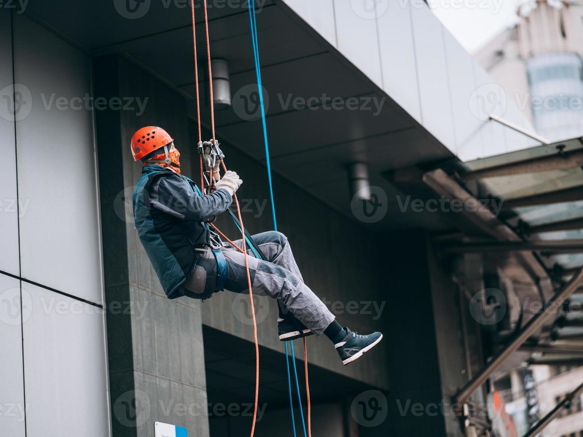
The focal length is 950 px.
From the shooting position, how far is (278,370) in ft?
51.3

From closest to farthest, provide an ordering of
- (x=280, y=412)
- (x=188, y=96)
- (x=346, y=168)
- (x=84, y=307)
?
1. (x=84, y=307)
2. (x=188, y=96)
3. (x=346, y=168)
4. (x=280, y=412)

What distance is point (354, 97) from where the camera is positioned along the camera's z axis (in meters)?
12.6

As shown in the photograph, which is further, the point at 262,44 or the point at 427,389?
the point at 427,389

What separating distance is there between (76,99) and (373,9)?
4523mm

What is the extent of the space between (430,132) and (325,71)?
107 inches

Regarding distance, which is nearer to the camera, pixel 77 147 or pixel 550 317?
pixel 77 147

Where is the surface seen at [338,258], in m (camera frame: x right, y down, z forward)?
(0.82, 0.70, 16.31)

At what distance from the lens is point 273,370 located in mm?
15592

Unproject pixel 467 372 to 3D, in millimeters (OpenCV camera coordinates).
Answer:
(3512, 3064, 18882)

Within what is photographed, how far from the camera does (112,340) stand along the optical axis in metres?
9.91

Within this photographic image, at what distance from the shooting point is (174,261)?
25.1ft

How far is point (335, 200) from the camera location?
16.3 meters

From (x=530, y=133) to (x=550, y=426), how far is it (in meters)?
60.9

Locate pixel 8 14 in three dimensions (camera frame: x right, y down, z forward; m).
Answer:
(-2.88, -2.08, 9.57)

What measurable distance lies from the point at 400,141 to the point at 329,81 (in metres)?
2.39

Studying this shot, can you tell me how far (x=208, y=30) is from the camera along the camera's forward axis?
1048 cm

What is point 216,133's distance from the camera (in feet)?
43.4

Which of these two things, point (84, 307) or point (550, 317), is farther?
point (550, 317)

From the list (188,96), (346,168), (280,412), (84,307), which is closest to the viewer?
(84,307)

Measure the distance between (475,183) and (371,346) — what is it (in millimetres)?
8024

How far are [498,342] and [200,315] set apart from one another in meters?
12.9

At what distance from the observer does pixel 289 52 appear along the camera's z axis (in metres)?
11.2
